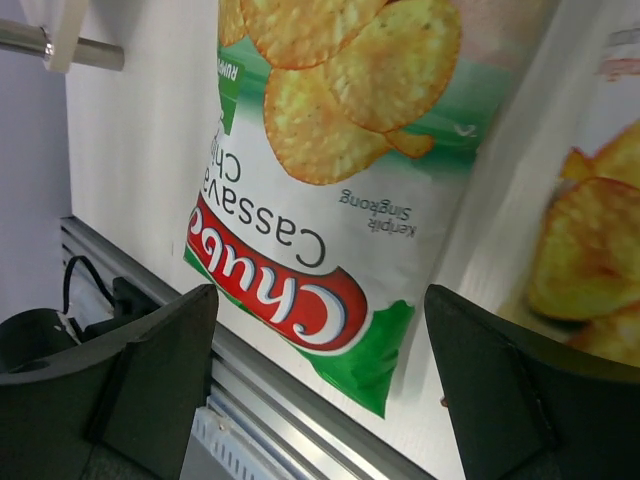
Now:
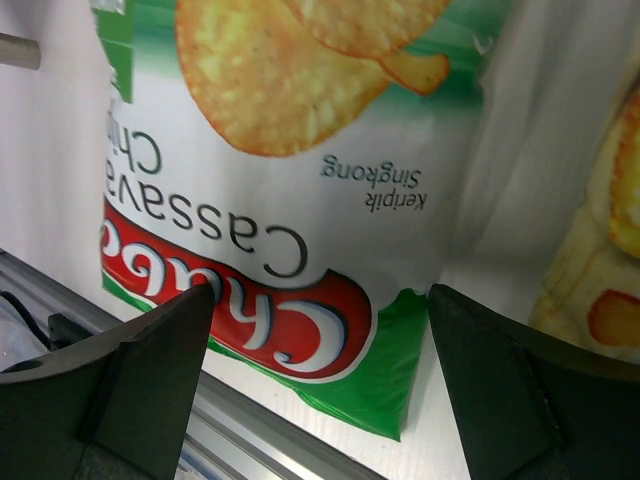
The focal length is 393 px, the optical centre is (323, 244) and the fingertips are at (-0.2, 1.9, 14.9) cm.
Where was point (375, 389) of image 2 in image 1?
[364, 369]
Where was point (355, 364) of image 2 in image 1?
[351, 345]
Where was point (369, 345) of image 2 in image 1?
[363, 333]
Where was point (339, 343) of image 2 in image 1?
[340, 324]
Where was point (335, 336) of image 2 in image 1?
[337, 318]
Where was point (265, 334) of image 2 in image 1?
[288, 308]
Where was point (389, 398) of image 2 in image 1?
[374, 379]
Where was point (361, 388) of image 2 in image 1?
[353, 366]
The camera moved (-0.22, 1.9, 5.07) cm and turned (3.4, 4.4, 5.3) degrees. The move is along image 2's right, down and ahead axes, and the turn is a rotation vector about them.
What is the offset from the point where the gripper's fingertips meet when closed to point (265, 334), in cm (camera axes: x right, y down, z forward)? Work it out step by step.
In image 1: (288, 308)
Lens distortion: small
Without the rotation = (288, 308) rotated by (-3.4, -4.4, -5.3) degrees = (264, 337)
Parallax in y = 337 - 334 = 3 px, too small to triangulate
Depth by eye ≈ 14.0 cm
Right of the camera = (x - centre x) · depth / focal length = (265 - 323) · 14.0 / 393 = -2.1 cm
Down from the camera = (y - centre y) · depth / focal length = (334 - 244) · 14.0 / 393 = 3.2 cm
Offset = (right, down, depth) - fingertips = (-2.1, 3.2, 14.0) - (-0.2, 1.9, 14.9) = (-1.9, 1.3, -0.9) cm
Between the fingers? yes
